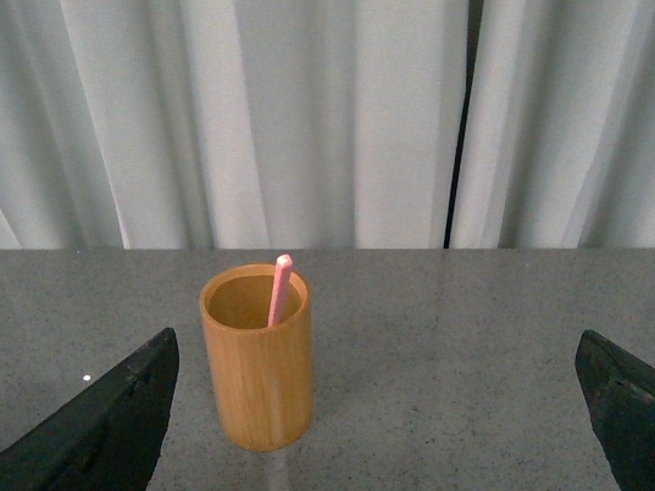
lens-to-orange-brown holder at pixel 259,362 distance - 13.5 inches
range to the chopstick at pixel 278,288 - 11.4 inches
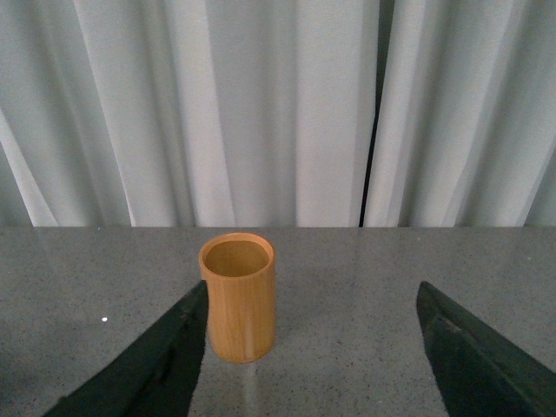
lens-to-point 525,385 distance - 2.5 inches
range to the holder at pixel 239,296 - 13.3 inches
